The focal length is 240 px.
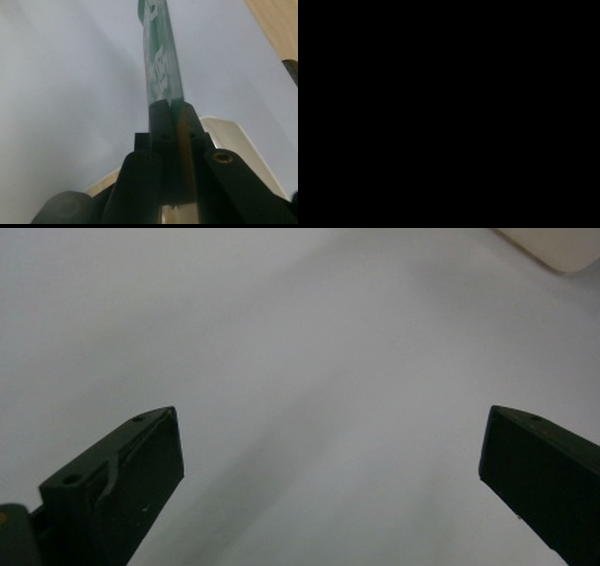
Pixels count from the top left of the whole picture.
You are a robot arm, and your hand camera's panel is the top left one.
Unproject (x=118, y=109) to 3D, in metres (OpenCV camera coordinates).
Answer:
(-0.043, -0.004, 0.337)

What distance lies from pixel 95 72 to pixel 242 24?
21.6 cm

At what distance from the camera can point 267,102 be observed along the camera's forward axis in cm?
33.2

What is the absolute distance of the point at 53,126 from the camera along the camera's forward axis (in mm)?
340

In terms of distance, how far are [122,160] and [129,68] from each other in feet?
0.423

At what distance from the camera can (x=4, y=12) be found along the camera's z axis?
340mm

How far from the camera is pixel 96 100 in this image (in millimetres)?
338

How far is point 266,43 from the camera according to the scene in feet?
1.087

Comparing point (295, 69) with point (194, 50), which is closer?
point (194, 50)

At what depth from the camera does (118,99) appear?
1.105ft

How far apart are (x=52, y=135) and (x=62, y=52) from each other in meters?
0.119

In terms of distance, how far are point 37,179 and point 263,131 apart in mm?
324

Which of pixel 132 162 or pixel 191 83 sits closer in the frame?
pixel 132 162

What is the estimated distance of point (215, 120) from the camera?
326 millimetres

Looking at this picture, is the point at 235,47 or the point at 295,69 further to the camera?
the point at 295,69

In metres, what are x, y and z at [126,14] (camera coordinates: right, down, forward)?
(-0.031, -0.138, 0.334)

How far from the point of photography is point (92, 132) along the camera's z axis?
1.110ft
